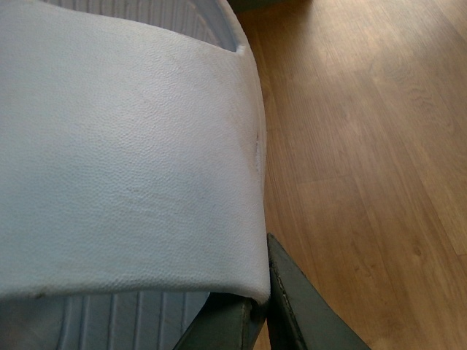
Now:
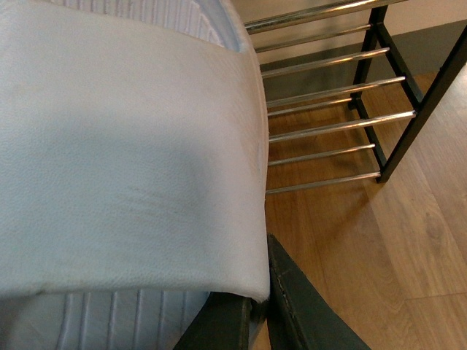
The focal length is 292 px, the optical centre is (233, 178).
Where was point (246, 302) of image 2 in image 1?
on the gripper
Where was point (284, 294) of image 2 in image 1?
on the gripper
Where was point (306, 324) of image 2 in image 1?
on the gripper
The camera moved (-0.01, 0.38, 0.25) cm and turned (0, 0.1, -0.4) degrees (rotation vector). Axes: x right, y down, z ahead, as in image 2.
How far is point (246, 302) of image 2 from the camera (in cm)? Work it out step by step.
Same point in image 1: it moves with the camera, so can't triangulate
Estimated depth ≈ 6.5 cm
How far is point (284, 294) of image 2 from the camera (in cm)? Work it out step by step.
Same point in image 1: it moves with the camera, so can't triangulate
Estimated depth ≈ 6.9 cm
